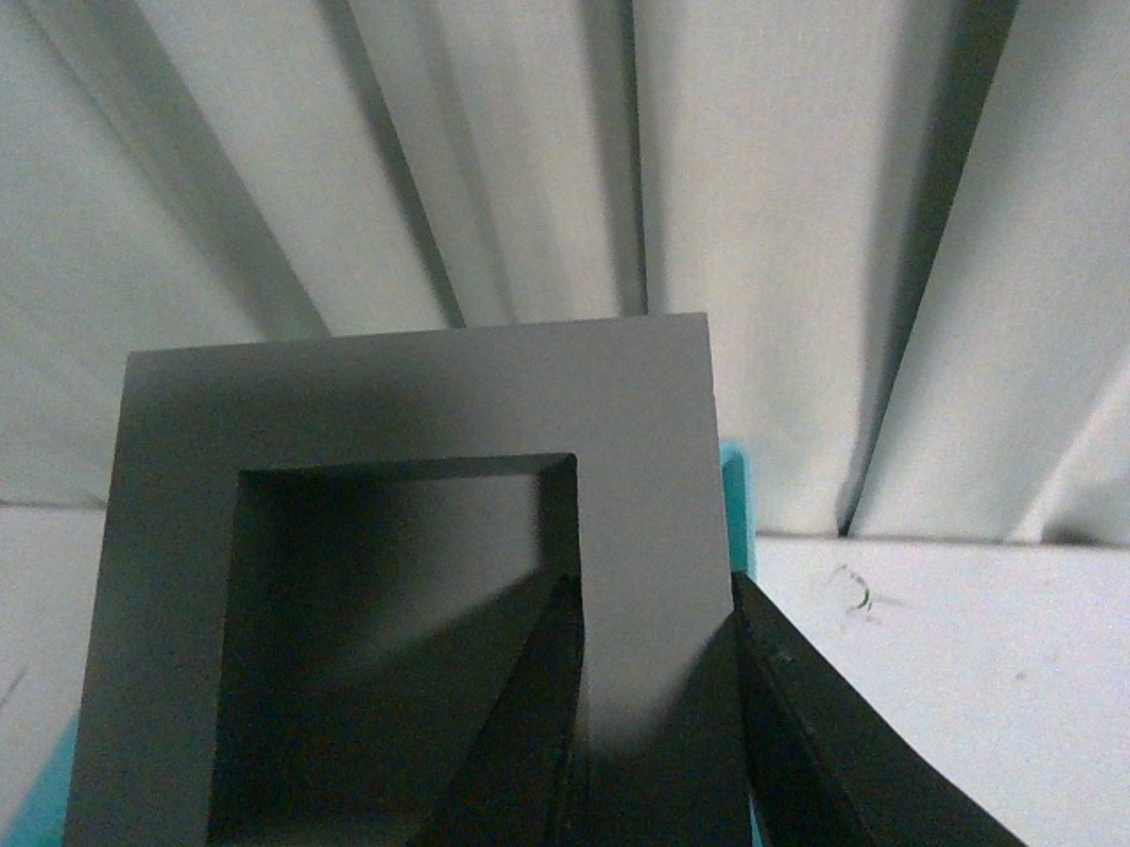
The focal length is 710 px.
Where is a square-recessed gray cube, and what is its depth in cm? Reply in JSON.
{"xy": [346, 519], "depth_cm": 11.0}
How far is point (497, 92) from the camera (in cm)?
22.8
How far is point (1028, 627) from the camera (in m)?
0.377
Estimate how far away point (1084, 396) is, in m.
0.289
